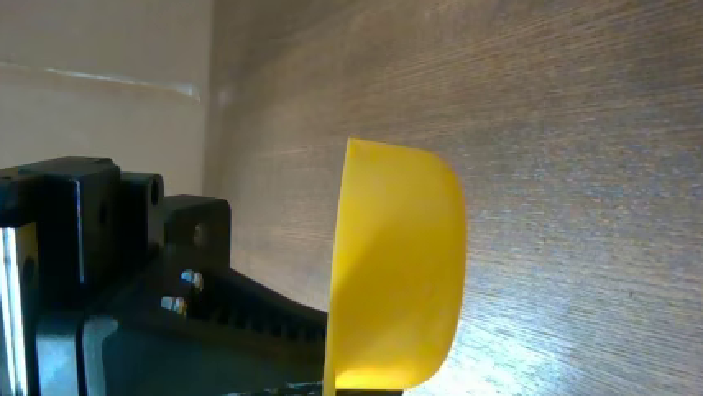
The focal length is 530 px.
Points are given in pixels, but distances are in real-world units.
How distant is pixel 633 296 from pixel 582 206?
4.1cm

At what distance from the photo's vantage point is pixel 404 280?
0.346 feet

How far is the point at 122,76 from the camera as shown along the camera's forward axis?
29.78 inches

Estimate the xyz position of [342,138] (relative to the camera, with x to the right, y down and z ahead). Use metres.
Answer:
(-0.008, -0.045, 0.411)

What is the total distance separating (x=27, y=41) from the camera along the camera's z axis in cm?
70.6

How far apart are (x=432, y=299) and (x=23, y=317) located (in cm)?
8.6

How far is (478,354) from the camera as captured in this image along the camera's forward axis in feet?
0.875

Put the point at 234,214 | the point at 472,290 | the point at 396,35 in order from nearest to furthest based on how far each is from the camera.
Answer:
the point at 472,290 → the point at 396,35 → the point at 234,214

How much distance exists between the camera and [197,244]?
0.656 ft

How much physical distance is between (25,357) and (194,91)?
732mm

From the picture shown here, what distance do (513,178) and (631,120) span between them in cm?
6.1

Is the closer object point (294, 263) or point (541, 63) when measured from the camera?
point (541, 63)

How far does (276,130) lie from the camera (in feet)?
1.777

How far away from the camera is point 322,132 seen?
445mm

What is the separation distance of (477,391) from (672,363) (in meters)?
0.103

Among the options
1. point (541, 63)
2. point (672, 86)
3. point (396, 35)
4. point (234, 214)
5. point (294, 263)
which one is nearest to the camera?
point (672, 86)

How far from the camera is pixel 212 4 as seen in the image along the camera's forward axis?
2.630 feet

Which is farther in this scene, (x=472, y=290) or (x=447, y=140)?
(x=447, y=140)

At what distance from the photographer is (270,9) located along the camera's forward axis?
1.897 feet

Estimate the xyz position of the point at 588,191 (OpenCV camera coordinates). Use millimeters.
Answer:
(96, -2, 220)

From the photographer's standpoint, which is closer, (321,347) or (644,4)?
(321,347)

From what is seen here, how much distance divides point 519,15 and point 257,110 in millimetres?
386

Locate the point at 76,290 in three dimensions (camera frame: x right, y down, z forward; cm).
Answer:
(-6.4, 2.1, 12.1)
